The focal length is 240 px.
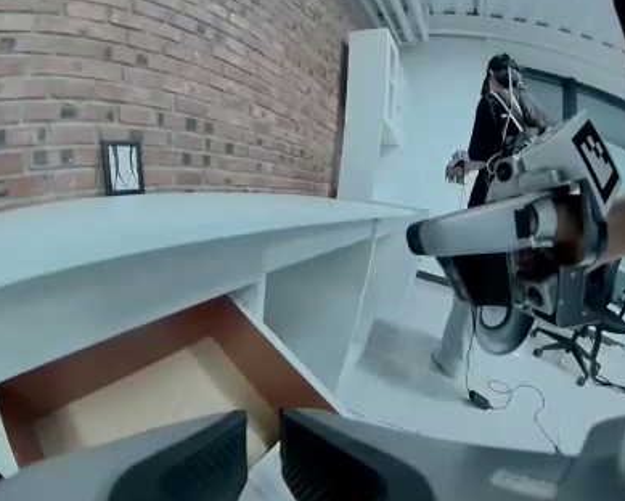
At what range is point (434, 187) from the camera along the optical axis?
2.406 metres

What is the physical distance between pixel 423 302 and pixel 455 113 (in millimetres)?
1859

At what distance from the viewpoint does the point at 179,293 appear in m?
0.191

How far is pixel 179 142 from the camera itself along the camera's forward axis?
0.692 m

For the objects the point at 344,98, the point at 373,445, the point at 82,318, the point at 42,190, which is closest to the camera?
the point at 373,445

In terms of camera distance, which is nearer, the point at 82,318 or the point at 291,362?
the point at 82,318

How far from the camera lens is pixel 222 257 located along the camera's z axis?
0.760 feet

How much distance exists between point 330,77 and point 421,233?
1.719 m

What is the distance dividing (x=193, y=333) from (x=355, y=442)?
32.2 cm

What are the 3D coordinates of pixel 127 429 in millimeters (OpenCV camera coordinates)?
(-202, 199, 175)

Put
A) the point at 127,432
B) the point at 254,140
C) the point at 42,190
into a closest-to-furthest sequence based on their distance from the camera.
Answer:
the point at 127,432
the point at 42,190
the point at 254,140

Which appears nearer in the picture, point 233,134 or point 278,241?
point 278,241

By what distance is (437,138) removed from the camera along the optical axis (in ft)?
7.665

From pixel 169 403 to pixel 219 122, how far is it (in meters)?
0.905

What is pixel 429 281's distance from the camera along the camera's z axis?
2724mm

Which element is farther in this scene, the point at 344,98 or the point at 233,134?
the point at 344,98

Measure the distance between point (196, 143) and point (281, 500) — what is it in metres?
0.934

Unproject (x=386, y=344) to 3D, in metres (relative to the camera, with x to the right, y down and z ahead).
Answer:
(0.445, 0.530, 1.360)

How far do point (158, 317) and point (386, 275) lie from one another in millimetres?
1308

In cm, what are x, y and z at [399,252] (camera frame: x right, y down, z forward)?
(48.9, 0.6, 139.7)

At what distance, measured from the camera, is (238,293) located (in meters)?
0.315

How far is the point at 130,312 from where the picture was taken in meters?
0.151

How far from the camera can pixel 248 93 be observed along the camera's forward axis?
0.915 m
